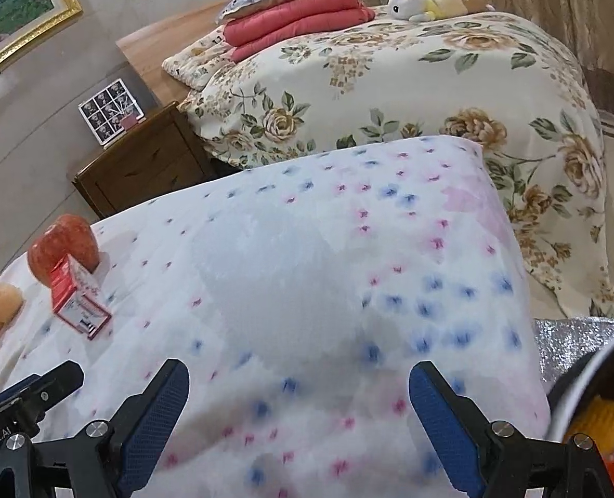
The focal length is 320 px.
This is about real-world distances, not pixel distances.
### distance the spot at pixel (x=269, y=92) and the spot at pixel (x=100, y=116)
812 millimetres

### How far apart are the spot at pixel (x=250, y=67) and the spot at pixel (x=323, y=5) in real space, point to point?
376 millimetres

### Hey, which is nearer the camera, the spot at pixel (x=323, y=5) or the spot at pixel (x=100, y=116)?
The spot at pixel (x=323, y=5)

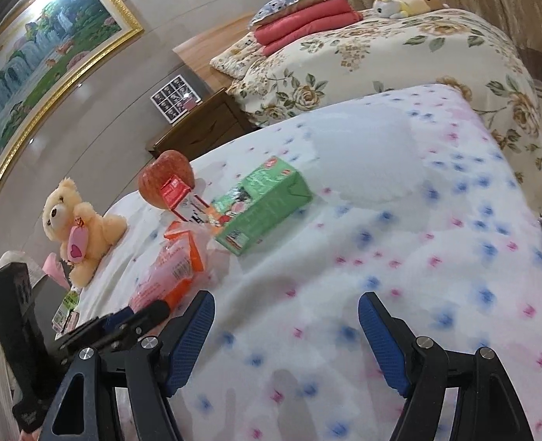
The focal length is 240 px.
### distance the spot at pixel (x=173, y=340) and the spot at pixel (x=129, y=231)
430 millimetres

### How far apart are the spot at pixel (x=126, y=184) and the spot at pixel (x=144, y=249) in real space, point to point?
1335 millimetres

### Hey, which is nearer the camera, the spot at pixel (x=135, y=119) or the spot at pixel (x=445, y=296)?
The spot at pixel (x=445, y=296)

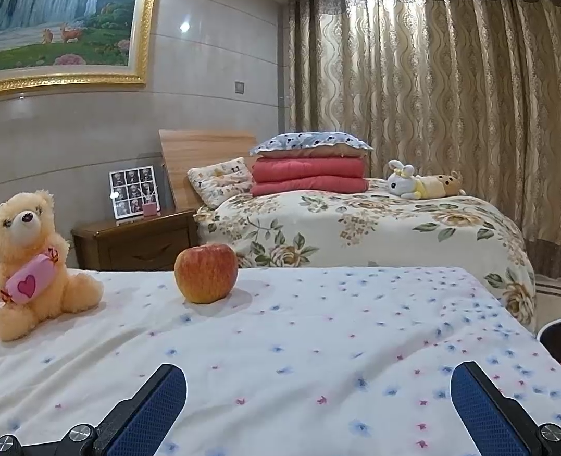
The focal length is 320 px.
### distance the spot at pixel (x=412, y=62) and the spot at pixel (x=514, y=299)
1806 millimetres

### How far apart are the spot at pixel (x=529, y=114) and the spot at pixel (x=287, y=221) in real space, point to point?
1645 millimetres

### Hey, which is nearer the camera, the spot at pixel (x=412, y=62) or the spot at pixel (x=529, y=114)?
The spot at pixel (x=529, y=114)

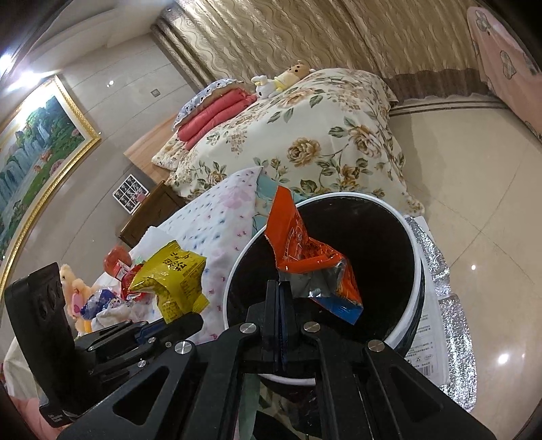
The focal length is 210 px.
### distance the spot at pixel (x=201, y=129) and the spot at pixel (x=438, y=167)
1428 millimetres

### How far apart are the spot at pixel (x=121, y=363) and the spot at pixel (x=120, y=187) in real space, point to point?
1737 millimetres

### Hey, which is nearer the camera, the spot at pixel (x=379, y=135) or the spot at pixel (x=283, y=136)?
The spot at pixel (x=379, y=135)

